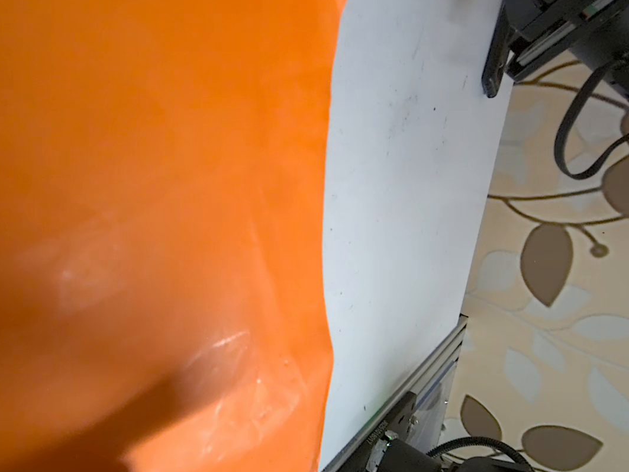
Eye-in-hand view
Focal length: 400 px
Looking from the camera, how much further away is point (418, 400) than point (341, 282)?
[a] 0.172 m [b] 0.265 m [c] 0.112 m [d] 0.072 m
[b] 0.265 m

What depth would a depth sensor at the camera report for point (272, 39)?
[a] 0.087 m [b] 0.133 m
[a] 0.087 m

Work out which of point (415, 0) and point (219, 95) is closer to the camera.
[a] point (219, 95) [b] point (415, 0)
[a] point (219, 95)

